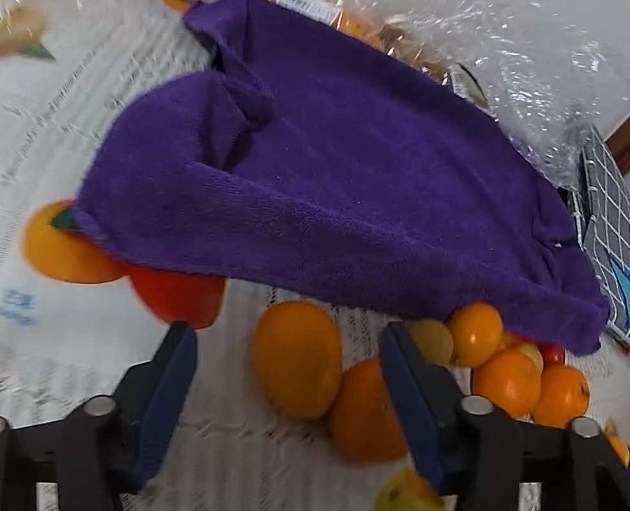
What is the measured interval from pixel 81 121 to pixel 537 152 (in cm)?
39.4

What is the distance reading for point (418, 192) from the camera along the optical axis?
254 millimetres

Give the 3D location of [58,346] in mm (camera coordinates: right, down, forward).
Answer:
(-84, 32, 107)

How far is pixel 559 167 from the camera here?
34.8 centimetres

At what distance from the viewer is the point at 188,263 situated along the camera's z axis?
146 mm

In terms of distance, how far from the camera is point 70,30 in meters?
0.18

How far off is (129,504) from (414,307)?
0.492 ft

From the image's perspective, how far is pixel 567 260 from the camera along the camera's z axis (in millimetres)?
296

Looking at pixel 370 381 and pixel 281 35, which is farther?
pixel 281 35

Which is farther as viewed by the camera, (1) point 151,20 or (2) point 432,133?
(2) point 432,133

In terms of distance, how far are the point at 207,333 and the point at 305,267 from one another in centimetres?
4.8

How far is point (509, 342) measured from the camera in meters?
0.23

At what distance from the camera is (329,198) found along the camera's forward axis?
20.5 centimetres

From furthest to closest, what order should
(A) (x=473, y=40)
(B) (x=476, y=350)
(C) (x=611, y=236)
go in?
(C) (x=611, y=236)
(A) (x=473, y=40)
(B) (x=476, y=350)

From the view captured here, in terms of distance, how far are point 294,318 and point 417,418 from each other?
0.06 m

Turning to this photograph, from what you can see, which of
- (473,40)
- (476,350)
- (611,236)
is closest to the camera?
(476,350)

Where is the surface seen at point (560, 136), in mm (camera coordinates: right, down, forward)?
(279, -128, 362)

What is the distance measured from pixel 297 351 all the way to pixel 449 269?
8.7 cm

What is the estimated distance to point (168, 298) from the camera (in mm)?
138

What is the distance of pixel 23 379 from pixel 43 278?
0.124ft

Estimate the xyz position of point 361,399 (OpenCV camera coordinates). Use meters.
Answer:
(0.016, 0.049, 0.127)

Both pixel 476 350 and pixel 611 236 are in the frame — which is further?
pixel 611 236

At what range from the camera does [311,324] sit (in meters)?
0.13
